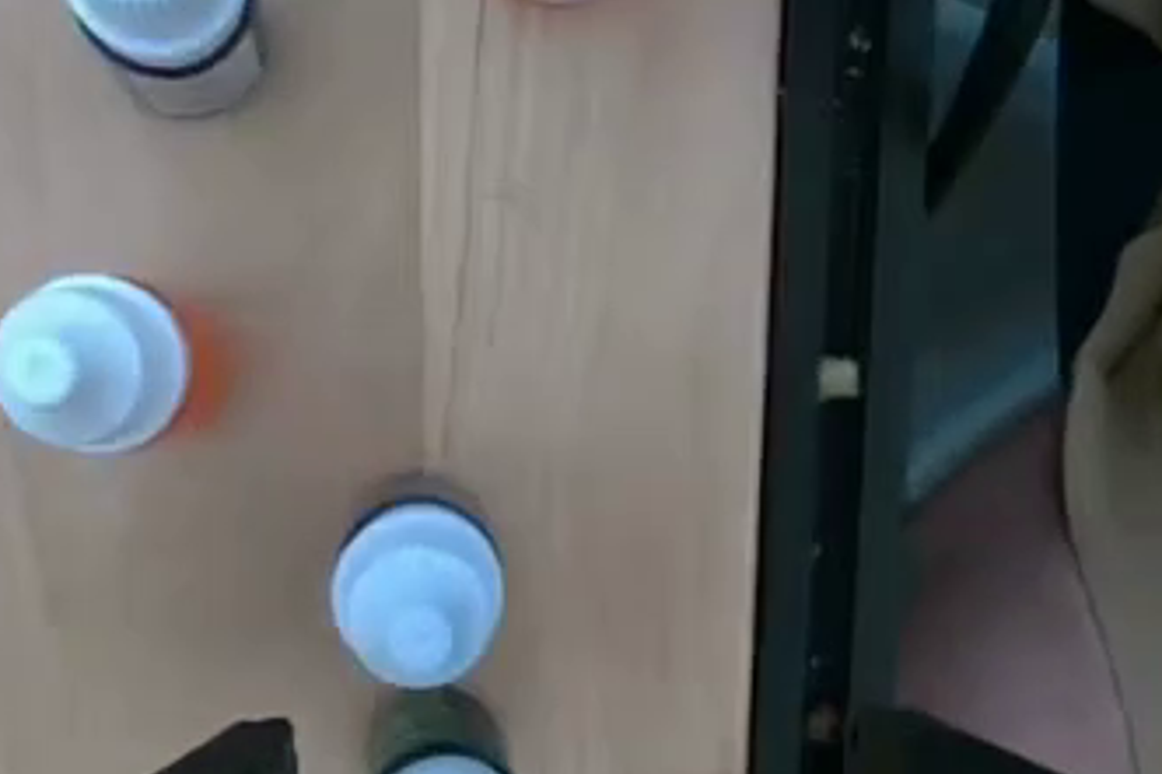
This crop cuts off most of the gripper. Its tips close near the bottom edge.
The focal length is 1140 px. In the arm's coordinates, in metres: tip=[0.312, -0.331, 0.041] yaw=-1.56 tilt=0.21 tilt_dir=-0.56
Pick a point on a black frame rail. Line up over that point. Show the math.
Black frame rail: at (820, 316)
Where the gripper would land: (507, 641)
Gap right in the image ≈ 0.039 m
Gap up in the image ≈ 0.041 m
Image right, in the arm's axes = (cos(yaw), sin(yaw)) = (cos(-1.56), sin(-1.56)) = (0.011, -1.000)
Image up, in the arm's axes = (-sin(yaw), cos(yaw)) = (1.000, 0.011)
Move = gap right × image right + gap up × image up = 0.039 × (0.011, -1.000) + 0.041 × (1.000, 0.011) = (0.041, -0.039) m
Target = tip + move = (0.312, -0.331) + (0.041, -0.039) = (0.353, -0.370) m
Length of the move = √(0.041² + (-0.039)²) = 0.057 m
Lined up already (within 0.02 m)? 0.057 ≥ 0.02, so no
